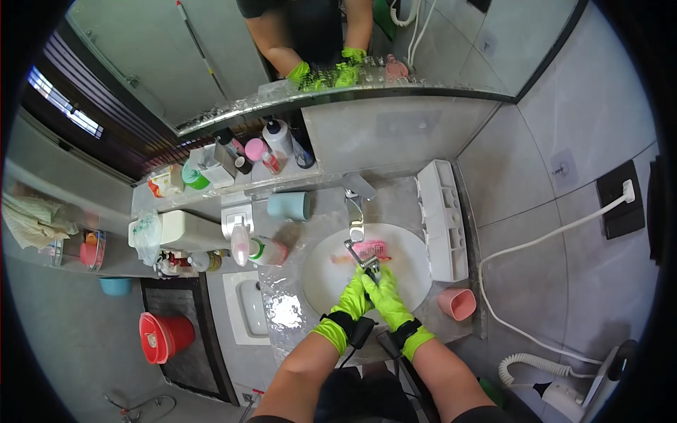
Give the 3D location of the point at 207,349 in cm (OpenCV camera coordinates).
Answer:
(-95.5, 106.1, 117.8)

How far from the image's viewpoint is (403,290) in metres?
0.619

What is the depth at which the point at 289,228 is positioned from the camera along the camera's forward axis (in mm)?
607

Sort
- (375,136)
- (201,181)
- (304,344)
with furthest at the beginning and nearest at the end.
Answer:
1. (201,181)
2. (375,136)
3. (304,344)

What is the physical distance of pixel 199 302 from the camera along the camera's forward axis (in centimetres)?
125.7

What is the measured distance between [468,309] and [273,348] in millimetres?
549

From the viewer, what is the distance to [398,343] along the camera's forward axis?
38.2cm

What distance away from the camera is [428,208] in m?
0.543

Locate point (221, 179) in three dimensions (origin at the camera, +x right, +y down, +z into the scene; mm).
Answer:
(-322, -87, 559)

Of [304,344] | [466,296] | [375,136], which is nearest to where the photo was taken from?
[304,344]

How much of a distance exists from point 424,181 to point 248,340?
1.471 meters

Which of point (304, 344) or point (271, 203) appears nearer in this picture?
point (304, 344)

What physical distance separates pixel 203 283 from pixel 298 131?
1378mm

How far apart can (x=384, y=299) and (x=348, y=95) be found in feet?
1.348

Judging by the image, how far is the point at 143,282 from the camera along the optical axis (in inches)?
51.93

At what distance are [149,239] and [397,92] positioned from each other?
0.860 m

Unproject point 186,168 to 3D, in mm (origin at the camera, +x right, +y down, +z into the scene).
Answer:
(-447, -123, 540)

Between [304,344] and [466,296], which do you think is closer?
[304,344]

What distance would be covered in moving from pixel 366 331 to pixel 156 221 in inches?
28.92

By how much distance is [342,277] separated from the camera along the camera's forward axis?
69.1cm

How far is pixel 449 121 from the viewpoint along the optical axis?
38.9cm

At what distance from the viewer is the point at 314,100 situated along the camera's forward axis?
10.25 inches

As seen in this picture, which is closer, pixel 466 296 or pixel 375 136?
pixel 375 136
